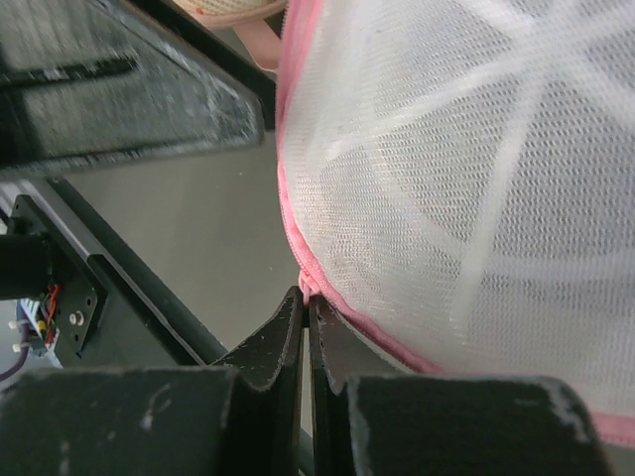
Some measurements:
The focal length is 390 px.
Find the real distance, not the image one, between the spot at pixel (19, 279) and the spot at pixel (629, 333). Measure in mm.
Roughly 431 mm in a straight line.
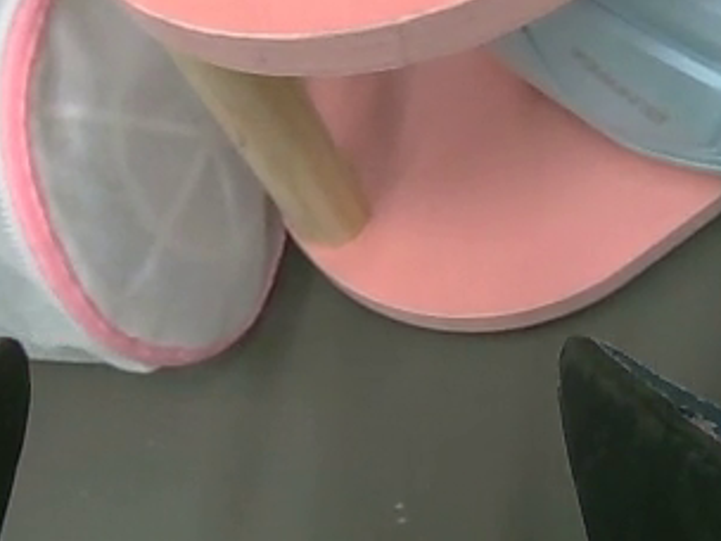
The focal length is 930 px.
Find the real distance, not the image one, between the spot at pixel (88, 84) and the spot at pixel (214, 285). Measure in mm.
Roughly 90 mm in a straight line.
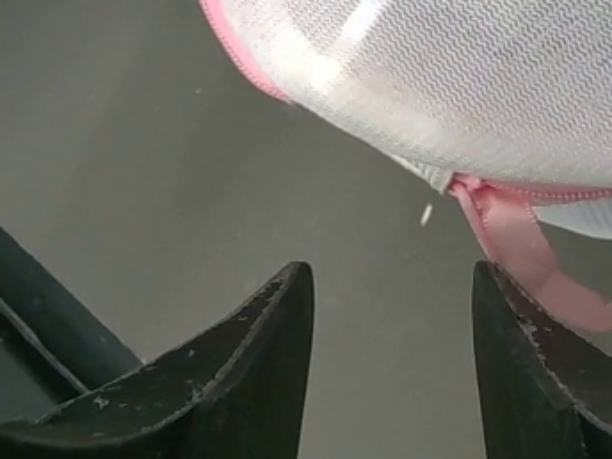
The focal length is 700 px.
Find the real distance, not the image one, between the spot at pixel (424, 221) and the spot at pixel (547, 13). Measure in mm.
Roughly 147 mm in a straight line.
